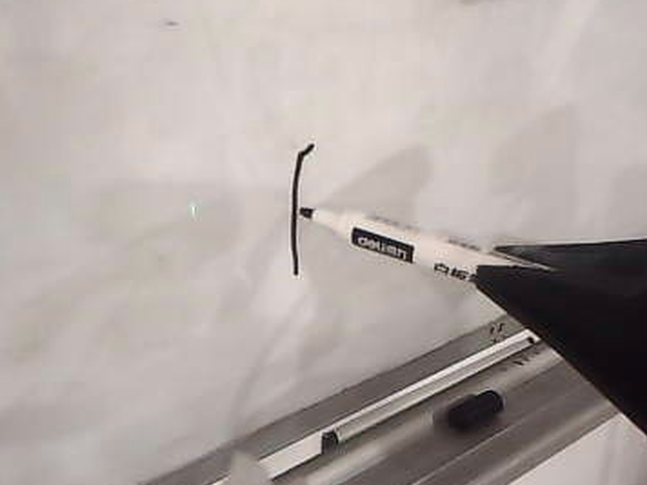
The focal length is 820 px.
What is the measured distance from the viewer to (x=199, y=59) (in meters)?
0.308

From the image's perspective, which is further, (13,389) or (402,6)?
(402,6)

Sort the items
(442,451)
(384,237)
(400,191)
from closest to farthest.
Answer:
1. (384,237)
2. (400,191)
3. (442,451)

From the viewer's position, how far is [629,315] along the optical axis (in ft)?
0.916

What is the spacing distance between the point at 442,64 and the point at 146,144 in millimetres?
160

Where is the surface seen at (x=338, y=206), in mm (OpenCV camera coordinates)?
(7, -17, 389)

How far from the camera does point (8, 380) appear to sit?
0.311 metres

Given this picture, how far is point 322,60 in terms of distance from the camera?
0.347 m

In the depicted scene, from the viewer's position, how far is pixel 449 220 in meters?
0.451

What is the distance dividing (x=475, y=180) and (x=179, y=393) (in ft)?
0.645

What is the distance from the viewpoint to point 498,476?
1.496ft

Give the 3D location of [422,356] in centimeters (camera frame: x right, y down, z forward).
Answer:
(5.8, 6.7, 48.6)

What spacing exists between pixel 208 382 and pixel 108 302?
75 mm

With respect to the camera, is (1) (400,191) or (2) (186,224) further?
(1) (400,191)

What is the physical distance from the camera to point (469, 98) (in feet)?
1.379

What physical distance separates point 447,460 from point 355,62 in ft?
0.757

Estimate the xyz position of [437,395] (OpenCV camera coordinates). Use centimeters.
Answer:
(6.8, 9.1, 49.6)

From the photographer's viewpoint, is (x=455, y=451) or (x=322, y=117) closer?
(x=322, y=117)

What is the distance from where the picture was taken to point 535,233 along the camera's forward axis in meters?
0.511

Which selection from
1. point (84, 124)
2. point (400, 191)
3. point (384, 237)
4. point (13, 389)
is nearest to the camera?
point (84, 124)

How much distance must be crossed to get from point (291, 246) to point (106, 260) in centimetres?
9.4

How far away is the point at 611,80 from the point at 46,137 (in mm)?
349

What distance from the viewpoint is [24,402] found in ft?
1.049
